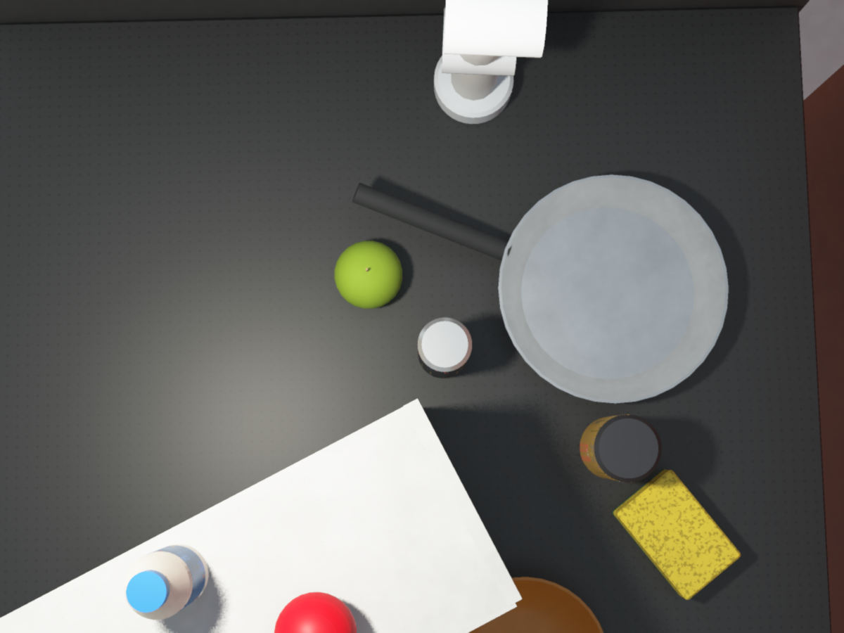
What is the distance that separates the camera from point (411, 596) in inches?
42.11

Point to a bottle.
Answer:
[165, 581]

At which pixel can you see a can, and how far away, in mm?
(621, 448), 1241 mm

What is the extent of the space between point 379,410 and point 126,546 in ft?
1.00

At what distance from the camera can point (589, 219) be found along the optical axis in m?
1.38

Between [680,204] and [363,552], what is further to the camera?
[680,204]

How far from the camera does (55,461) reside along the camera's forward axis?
1361 mm

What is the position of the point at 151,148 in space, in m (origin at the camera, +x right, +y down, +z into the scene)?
(-0.295, -0.184, 1.394)

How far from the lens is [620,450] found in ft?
4.07

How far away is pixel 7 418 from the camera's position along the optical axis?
136.5 cm

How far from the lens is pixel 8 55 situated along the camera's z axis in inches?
55.30

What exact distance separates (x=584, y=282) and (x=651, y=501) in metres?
0.24

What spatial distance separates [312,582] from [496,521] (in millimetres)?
331

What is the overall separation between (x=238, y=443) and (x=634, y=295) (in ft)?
1.48

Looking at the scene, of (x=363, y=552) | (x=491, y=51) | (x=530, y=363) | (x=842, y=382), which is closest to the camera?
(x=491, y=51)

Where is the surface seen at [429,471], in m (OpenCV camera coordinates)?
(0.006, 0.131, 1.080)

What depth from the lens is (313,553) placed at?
1073 millimetres

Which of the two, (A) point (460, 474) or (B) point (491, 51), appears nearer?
(B) point (491, 51)

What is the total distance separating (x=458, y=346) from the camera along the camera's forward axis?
1.24m
